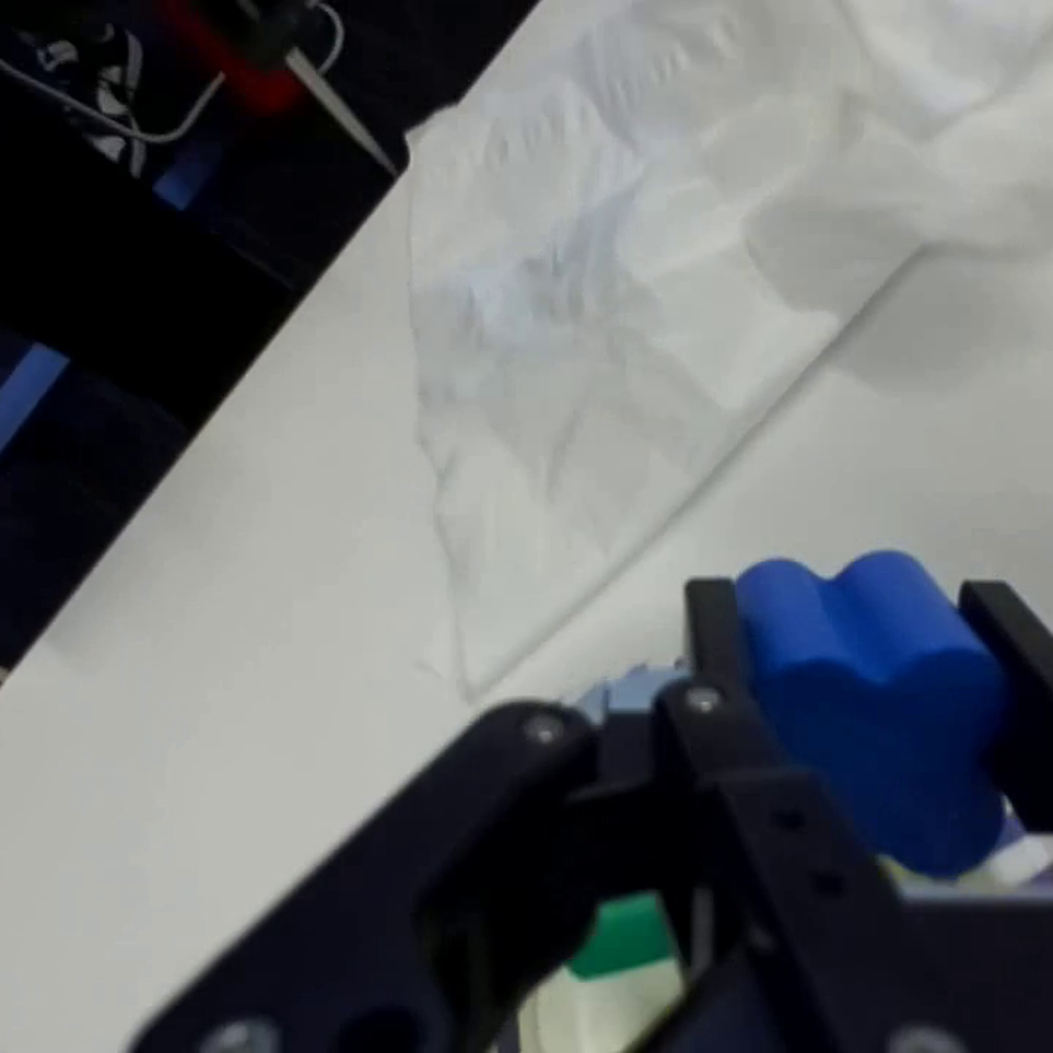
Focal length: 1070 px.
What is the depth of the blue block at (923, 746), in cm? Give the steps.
Physical size ≈ 5.5 cm
Endpoints: (778, 559), (1002, 848)
Size in pixels = √((1002 − 778)² + (848 − 559)²) = 366 px
Distance from the camera = focal length × physical size ÷ size in pixels = 1070 × 5.5 ÷ 366 = 16.1 cm
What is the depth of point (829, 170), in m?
0.269
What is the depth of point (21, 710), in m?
0.325
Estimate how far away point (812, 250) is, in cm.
27.4
